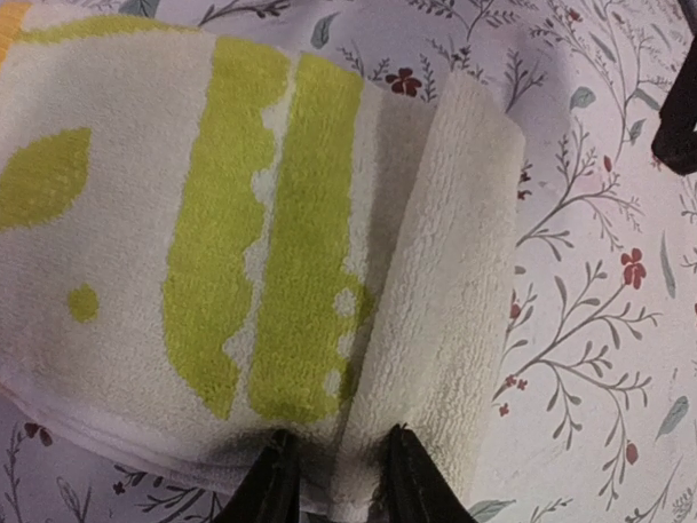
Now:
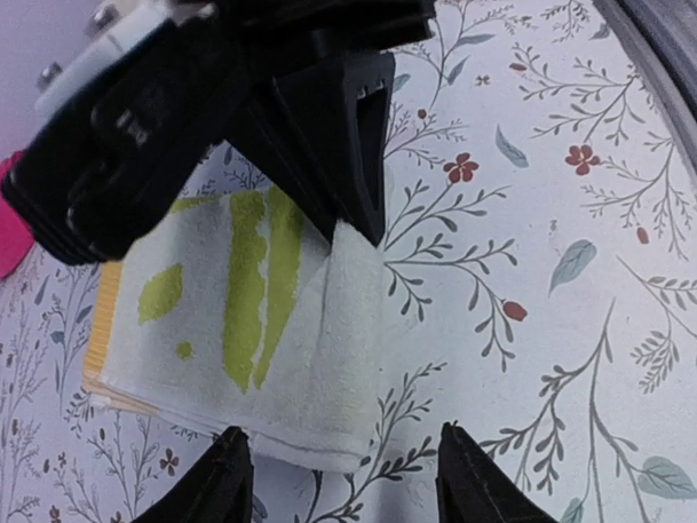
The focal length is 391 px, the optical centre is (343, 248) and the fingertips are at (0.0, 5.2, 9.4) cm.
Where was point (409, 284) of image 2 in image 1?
[568, 401]
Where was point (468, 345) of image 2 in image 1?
[593, 482]
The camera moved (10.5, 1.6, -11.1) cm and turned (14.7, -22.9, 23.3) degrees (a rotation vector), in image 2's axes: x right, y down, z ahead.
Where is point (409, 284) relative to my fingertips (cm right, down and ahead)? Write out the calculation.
In image 1: (568, 401)
Lens distortion: too large to triangulate
Depth ≈ 17.1 cm
Right of the camera = (x - centre x) * depth / focal length = (409 - 343) * 17.1 / 391 = 2.9 cm
Down from the camera = (y - centre y) * depth / focal length = (284 - 248) * 17.1 / 391 = 1.6 cm
Offset = (right, down, depth) - fingertips = (2.9, 1.6, 17.1) - (0.0, 5.2, 9.4) = (2.9, -3.6, 7.7) cm
Between the fingers? no
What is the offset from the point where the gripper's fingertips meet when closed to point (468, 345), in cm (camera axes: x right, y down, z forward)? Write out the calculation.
In image 1: (593, 482)
Lens distortion: too large to triangulate
Depth ≈ 14.9 cm
Right of the camera ≈ 5.1 cm
Down from the camera ≈ 3.9 cm
Offset = (right, down, depth) - fingertips = (5.1, 3.9, 14.9) - (0.0, 5.2, 9.4) = (5.1, -1.3, 5.5) cm
Between the fingers? no
